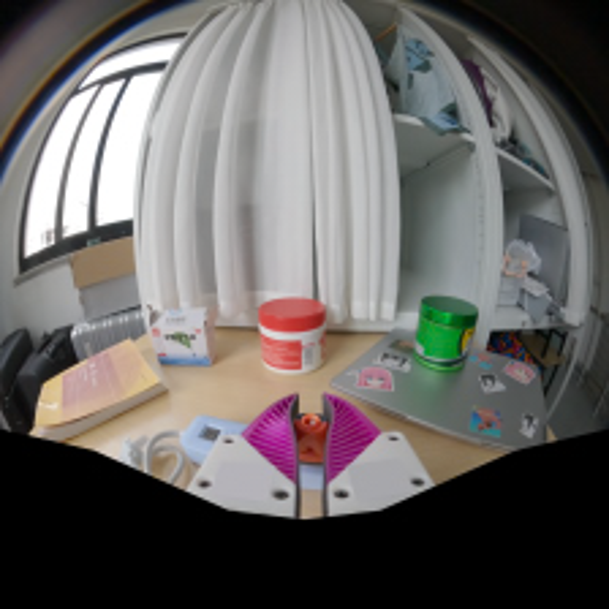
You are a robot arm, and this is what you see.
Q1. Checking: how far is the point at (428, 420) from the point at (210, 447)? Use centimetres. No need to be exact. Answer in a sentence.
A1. Measured in 3D, the distance from the point at (428, 420) to the point at (210, 447) is 22 centimetres.

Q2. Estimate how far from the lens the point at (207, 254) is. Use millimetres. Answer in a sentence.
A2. Seen from the camera, the point at (207, 254) lies at a depth of 405 millimetres.

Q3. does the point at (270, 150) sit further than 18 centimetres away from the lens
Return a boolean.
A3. True

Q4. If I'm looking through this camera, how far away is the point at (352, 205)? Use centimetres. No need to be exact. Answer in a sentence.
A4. The estimated depth of the point at (352, 205) from the camera is 35 centimetres.

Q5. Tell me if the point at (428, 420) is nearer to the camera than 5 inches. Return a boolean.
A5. False

